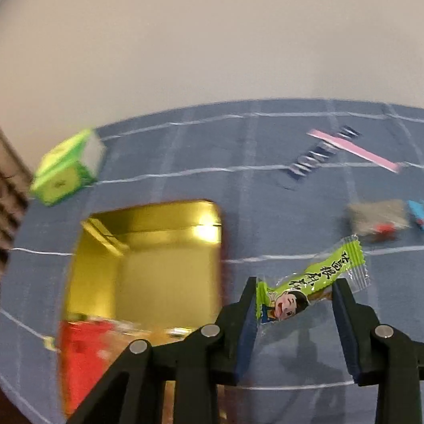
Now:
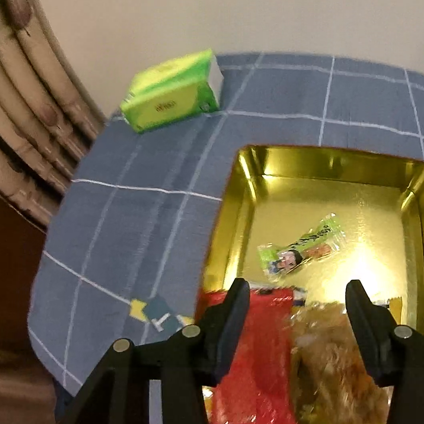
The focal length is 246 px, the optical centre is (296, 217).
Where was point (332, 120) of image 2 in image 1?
[170, 173]
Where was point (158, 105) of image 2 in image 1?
[54, 183]
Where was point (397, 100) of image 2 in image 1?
[237, 136]
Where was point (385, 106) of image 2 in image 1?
[222, 146]
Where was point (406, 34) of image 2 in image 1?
[251, 65]
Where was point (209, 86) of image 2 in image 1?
[83, 164]
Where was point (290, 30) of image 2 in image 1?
[154, 92]
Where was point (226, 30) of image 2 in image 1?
[109, 102]
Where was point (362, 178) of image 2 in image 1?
[175, 224]
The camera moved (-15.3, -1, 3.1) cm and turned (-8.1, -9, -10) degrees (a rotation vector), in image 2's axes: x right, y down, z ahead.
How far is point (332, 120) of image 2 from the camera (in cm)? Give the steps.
Match in image 1: (170, 173)
Lens distortion: too large to triangulate
Estimated depth ≈ 28.2 cm
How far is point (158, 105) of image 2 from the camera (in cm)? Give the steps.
Match in image 1: (54, 183)
Lens distortion: too large to triangulate
Estimated depth ≈ 26.2 cm
